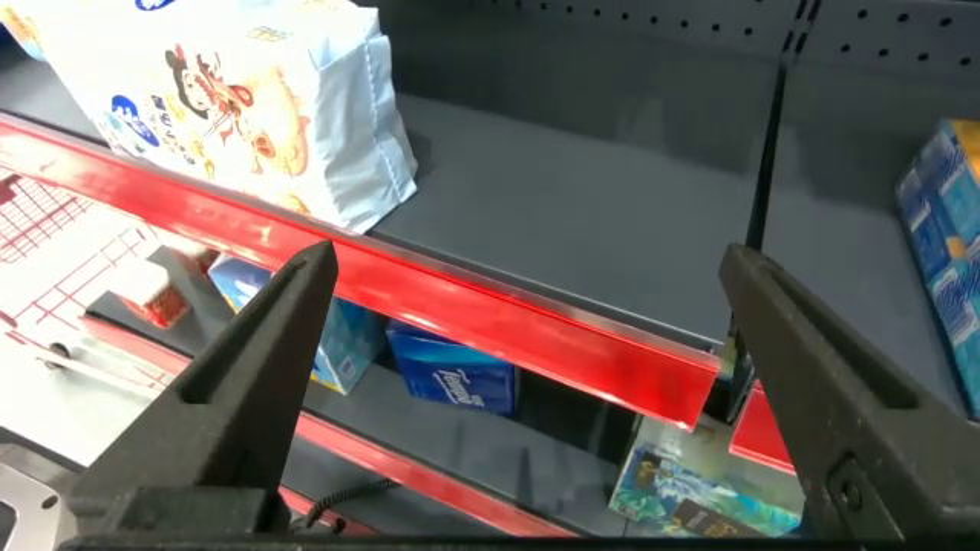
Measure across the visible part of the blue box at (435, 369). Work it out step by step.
Actual size ≈ 15.7 cm
Edge pixels: (393, 353), (515, 399)
Size in pixels = √((515 − 393)² + (399 − 353)²) = 130 px
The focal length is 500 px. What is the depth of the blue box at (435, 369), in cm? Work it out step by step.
Distance from the camera = focal length × actual size ÷ size in pixels = 500 × 15.7 ÷ 130 = 60.4 cm
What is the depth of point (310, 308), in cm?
10.8
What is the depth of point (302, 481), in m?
1.00
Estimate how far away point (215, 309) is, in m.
0.79
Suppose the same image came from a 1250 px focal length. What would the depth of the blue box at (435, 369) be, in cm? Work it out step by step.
Distance from the camera = focal length × actual size ÷ size in pixels = 1250 × 15.7 ÷ 130 = 151.0 cm
